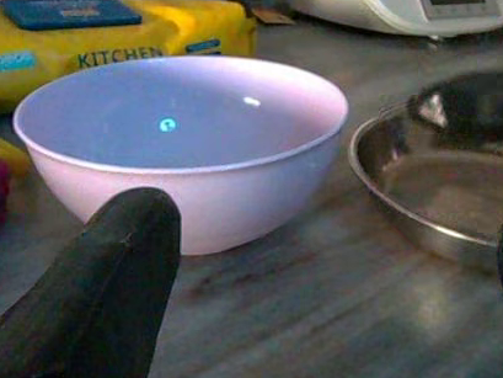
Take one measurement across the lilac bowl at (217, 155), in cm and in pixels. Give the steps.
Real size ≈ 11.3 cm
Opposite edges: (30, 155), (333, 155)
Size in the image = 333 - 30 = 303 px
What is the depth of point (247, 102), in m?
0.275
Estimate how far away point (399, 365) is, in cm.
17.4
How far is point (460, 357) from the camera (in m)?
0.178
